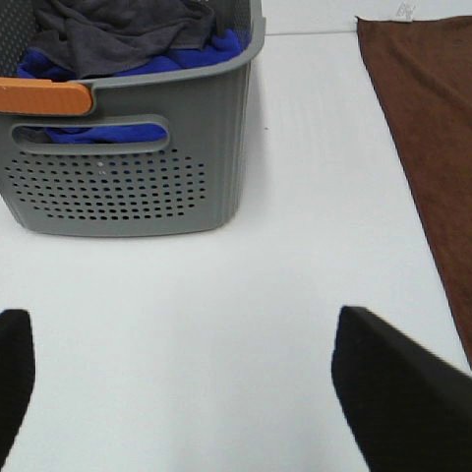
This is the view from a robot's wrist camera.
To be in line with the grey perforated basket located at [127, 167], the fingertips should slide 1.6 inches left.
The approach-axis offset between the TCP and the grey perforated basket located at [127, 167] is 11.1 inches.
